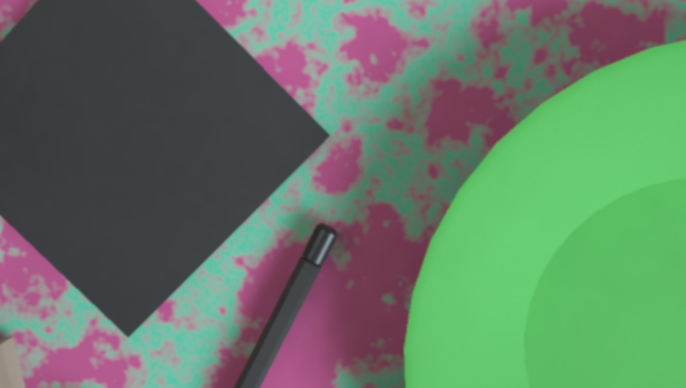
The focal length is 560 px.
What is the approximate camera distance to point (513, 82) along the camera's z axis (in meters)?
0.163

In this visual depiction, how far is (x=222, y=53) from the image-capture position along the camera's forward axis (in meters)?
0.159

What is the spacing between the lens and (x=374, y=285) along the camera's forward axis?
0.168 m

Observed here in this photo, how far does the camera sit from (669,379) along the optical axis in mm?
168

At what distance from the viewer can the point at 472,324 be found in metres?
0.157

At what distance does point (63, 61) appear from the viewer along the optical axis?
15.8cm

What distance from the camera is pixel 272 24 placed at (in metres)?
0.160

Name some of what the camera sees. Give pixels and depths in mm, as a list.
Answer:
- pencil [285, 314]: 162 mm
- tile [121, 130]: 161 mm

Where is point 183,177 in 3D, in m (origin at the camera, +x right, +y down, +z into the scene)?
(-0.047, -0.005, 0.162)

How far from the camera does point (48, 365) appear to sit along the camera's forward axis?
6.68 inches
